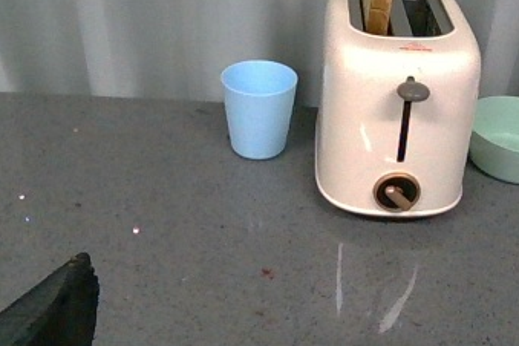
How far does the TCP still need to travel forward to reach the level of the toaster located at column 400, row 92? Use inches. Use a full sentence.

The approach-axis offset between the TCP and the toaster located at column 400, row 92 is 13.4 in.

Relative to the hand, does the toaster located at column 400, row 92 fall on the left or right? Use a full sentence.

Horizontally, the toaster located at column 400, row 92 is offset from the gripper to the right.

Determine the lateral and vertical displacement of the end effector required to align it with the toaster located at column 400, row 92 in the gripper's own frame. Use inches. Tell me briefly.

It's 2.9 in right and 4.8 in down.

